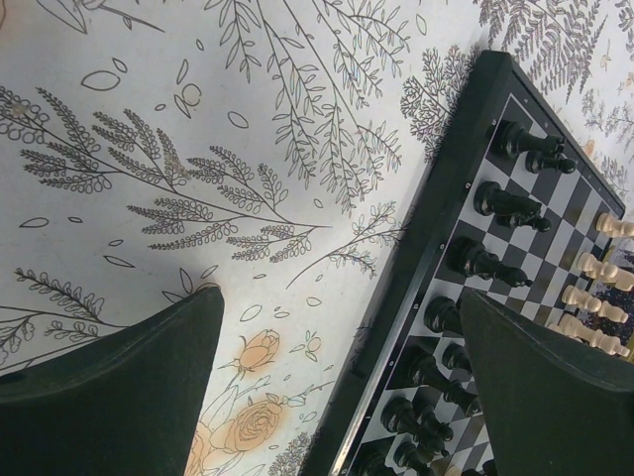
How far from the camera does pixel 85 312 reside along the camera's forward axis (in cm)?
13.0

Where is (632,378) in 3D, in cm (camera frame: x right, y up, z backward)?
(5.4, -2.4, -6.9)

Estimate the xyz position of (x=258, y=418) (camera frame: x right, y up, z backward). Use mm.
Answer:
(-26, -80, -190)

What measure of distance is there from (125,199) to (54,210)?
0.017 metres

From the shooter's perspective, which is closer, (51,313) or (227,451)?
(51,313)

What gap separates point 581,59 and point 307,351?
25.1cm

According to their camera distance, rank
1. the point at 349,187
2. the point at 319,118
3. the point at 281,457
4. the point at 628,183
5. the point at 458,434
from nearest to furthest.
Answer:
the point at 319,118, the point at 349,187, the point at 281,457, the point at 458,434, the point at 628,183

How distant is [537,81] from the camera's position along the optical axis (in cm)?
23.8

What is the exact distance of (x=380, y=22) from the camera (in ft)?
0.518

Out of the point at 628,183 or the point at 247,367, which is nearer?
the point at 247,367

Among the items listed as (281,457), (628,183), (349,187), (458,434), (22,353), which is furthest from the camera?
(628,183)

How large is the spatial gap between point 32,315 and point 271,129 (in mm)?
89

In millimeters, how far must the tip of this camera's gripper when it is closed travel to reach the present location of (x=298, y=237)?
33

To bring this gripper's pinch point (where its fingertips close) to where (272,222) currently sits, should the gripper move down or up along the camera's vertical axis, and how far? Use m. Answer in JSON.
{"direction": "up", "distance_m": 0.026}

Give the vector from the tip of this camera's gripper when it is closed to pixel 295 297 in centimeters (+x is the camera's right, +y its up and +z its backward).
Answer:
(-1.7, -0.5, -3.0)

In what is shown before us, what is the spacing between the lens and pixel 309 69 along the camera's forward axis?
14.7cm

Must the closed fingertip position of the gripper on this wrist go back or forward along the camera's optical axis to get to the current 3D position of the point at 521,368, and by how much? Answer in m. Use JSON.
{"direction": "back", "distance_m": 0.055}

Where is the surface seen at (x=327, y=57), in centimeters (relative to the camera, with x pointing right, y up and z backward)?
(0.4, 6.3, -14.9)

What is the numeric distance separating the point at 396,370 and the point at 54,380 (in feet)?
0.563

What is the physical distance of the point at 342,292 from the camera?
196 mm

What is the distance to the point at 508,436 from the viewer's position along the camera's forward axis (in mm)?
101

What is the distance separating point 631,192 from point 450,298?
13.22 inches

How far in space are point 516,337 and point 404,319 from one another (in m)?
0.111

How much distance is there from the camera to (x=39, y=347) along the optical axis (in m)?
0.125

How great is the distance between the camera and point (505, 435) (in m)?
0.103

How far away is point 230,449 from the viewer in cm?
18.6

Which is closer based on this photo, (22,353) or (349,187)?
(22,353)
